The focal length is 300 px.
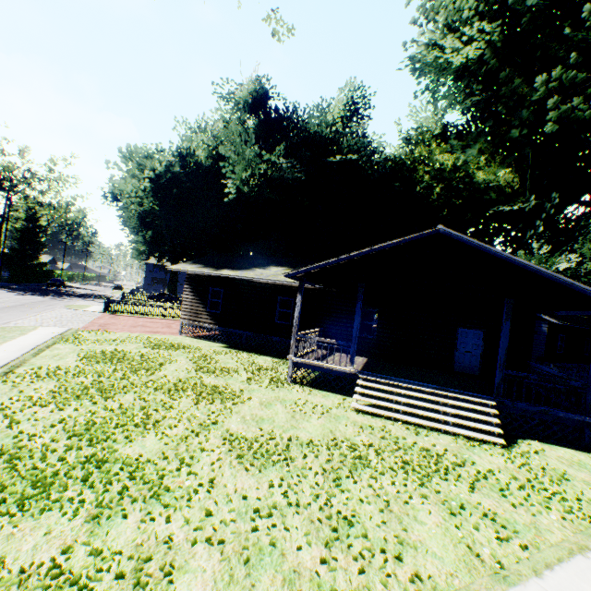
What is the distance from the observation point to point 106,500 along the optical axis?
460 centimetres

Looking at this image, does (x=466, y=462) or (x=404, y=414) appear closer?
(x=466, y=462)

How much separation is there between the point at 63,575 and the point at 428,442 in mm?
8121

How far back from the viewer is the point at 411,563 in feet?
13.8

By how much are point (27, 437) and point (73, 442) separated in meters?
1.02

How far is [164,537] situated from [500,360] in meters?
10.7

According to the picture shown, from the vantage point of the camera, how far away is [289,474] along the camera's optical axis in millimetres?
5941

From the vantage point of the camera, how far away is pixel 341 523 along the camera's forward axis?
4.72 metres

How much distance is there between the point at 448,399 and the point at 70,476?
34.4 feet

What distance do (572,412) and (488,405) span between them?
2.40 metres

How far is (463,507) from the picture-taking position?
5535mm

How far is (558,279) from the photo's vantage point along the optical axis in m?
9.22

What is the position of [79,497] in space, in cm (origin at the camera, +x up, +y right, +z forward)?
(-314, -336, 460)

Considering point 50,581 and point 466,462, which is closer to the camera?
point 50,581

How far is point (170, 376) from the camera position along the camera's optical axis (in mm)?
11219

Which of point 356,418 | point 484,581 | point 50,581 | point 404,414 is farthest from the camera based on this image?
point 404,414

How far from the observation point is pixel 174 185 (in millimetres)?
21609

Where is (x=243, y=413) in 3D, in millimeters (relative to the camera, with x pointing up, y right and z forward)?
(-3446, -1527, 8648)

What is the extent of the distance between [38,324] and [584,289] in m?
25.4

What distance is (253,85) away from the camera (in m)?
23.6

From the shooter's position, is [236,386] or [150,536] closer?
[150,536]

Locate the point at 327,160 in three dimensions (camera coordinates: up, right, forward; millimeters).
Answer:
(10043, 2365, 21938)

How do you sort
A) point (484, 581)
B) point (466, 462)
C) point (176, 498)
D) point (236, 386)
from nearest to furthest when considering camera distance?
point (484, 581), point (176, 498), point (466, 462), point (236, 386)
